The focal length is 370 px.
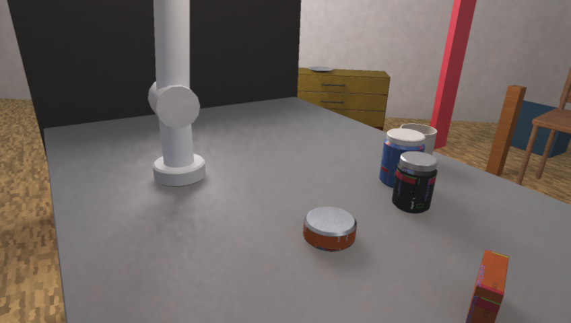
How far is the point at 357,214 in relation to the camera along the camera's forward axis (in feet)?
2.220

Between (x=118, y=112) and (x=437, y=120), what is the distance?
224.4cm

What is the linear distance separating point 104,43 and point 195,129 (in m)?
0.356

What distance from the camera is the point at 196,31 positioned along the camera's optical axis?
1189 millimetres

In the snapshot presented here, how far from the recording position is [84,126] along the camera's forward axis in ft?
3.560

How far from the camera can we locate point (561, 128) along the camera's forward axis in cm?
188.4

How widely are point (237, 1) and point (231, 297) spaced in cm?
103.1

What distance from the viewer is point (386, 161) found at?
0.764 meters

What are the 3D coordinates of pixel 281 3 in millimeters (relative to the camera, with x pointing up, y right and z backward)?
(559, -15, -1312)

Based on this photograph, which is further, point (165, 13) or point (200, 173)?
point (200, 173)

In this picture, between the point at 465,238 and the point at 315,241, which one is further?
the point at 465,238

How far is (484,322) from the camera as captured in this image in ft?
1.417

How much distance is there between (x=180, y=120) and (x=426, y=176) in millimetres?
463

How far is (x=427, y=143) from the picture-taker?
0.858 m

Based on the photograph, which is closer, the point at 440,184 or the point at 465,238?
the point at 465,238

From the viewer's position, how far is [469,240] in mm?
611

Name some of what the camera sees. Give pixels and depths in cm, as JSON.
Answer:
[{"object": "jar", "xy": [415, 182], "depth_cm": 65.4}, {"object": "can", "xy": [329, 229], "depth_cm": 56.8}, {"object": "box", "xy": [488, 289], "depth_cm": 41.7}]

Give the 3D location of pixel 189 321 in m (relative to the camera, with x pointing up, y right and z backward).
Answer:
(-0.191, -0.115, -0.443)
